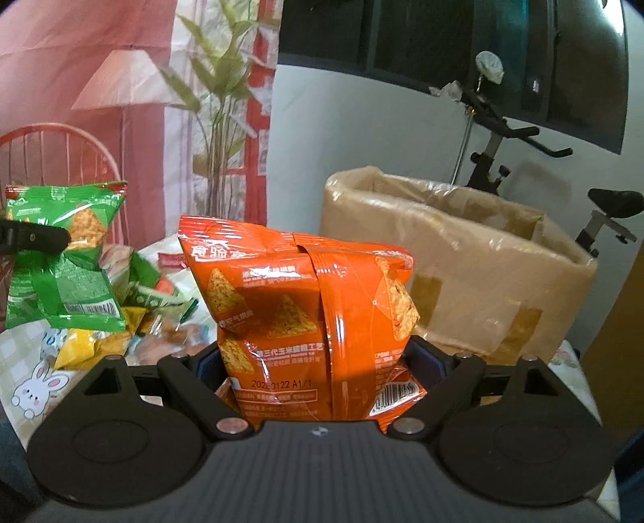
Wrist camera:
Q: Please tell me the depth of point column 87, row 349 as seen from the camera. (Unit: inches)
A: 9.9 in
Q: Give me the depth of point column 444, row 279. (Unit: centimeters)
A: 26.4 cm
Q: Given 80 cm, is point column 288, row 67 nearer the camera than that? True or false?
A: false
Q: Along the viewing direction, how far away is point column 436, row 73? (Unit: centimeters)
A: 136.2 cm
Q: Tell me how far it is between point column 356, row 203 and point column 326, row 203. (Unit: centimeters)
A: 3.1 cm
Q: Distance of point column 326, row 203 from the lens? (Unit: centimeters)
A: 28.7 cm
